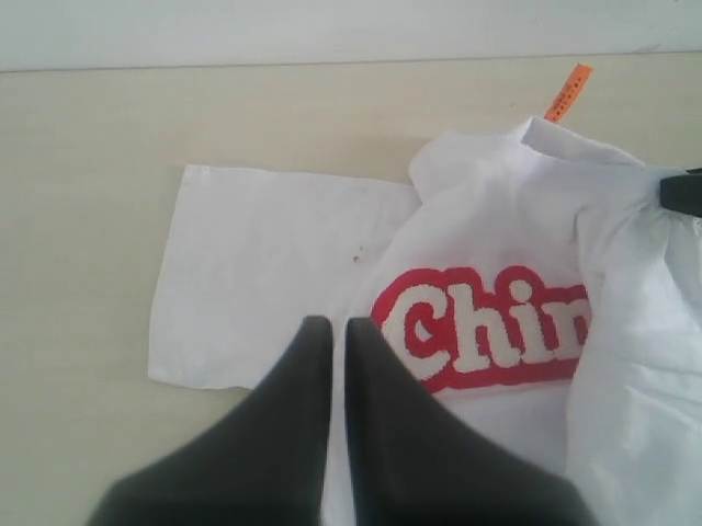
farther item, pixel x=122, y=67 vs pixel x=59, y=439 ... pixel x=122, y=67
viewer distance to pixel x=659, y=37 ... 50.6 centimetres
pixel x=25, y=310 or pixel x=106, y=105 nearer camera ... pixel x=25, y=310
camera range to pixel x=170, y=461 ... 6.1 centimetres
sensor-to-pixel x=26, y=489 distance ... 31.2 centimetres
